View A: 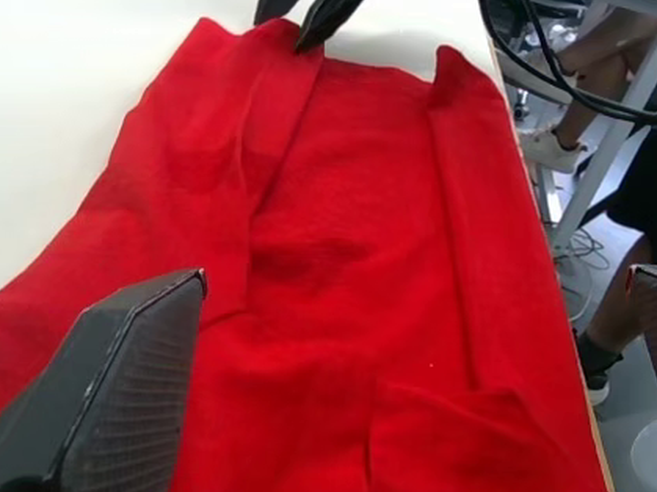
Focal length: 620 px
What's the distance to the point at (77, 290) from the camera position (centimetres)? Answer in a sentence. The depth of the point at (77, 290) is 21.3 centimeters.
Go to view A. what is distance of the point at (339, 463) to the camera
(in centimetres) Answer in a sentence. The estimated depth of the point at (339, 463) from the camera is 18.4 centimeters.
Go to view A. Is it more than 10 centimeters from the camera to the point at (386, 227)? yes
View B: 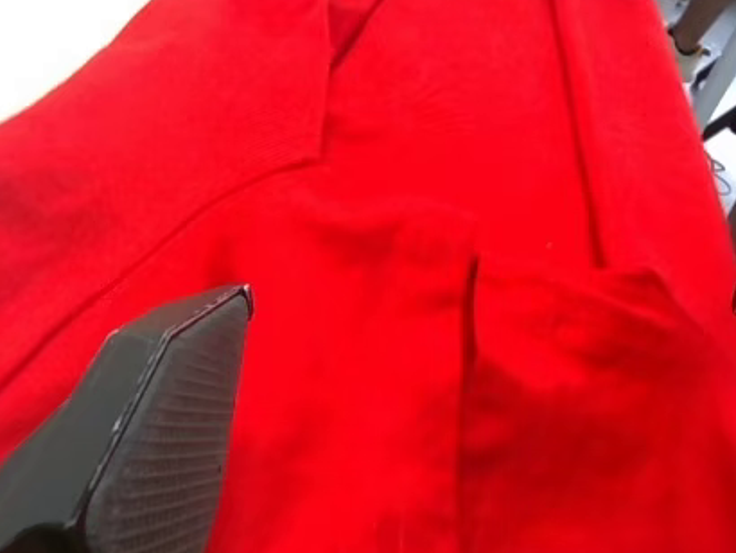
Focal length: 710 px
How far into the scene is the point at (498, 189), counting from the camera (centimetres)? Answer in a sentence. In this image, the depth of the point at (498, 189) is roughly 22.6 centimeters.
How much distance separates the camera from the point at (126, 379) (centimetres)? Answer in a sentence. As far as I can tell, the point at (126, 379) is 7.2 centimeters from the camera.
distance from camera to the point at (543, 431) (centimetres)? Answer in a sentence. From where the picture was taken, the point at (543, 431) is about 15.5 centimeters away.
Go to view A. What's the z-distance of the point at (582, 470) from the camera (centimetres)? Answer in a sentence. In camera coordinates, the point at (582, 470) has a depth of 19.7 centimeters.
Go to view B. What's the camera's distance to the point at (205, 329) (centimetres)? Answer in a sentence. The camera is separated from the point at (205, 329) by 8.5 centimeters.
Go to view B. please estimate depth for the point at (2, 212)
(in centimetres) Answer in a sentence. The depth of the point at (2, 212) is 18.4 centimeters.
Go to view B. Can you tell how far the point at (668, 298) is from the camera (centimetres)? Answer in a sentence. The point at (668, 298) has a depth from the camera of 16.9 centimeters.
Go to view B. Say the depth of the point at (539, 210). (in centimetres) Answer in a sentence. The distance from the camera to the point at (539, 210) comes out to 21.8 centimeters.
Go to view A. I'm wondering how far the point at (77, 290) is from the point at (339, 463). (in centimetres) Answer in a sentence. The vector from the point at (339, 463) to the point at (77, 290) has a length of 10.5 centimeters.
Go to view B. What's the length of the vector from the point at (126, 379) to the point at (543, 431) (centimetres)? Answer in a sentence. The 3D distance between the point at (126, 379) and the point at (543, 431) comes to 10.7 centimeters.
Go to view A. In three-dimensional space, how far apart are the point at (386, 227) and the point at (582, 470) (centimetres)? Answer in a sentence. The estimated distance from the point at (582, 470) to the point at (386, 227) is 13.5 centimeters.
